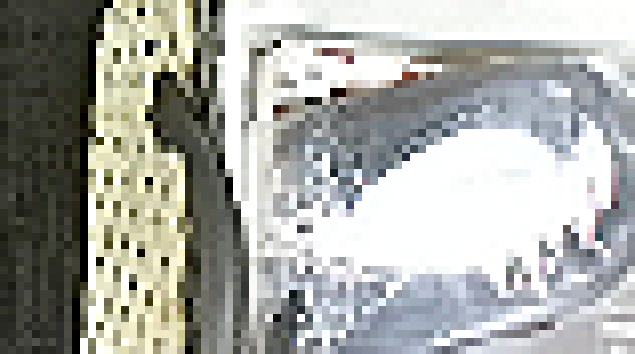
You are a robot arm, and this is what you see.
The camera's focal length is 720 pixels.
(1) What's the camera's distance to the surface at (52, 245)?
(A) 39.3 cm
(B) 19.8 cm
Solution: (A)
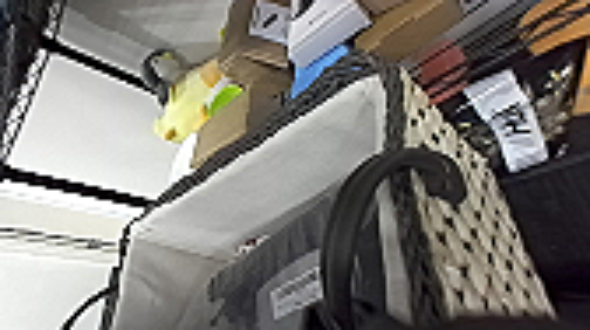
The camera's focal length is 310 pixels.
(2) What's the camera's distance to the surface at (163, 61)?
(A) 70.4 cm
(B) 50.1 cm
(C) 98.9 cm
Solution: (A)
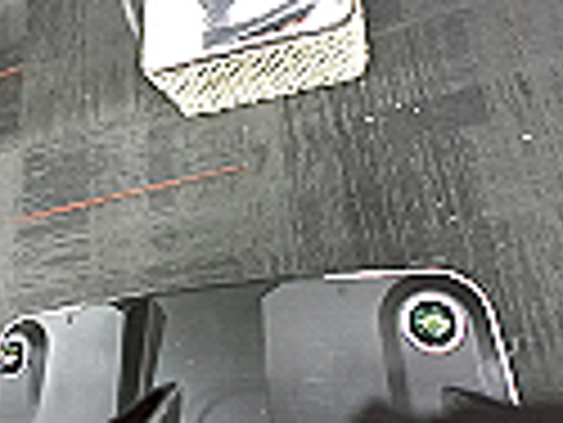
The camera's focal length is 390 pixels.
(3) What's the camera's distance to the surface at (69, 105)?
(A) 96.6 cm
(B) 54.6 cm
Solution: (A)
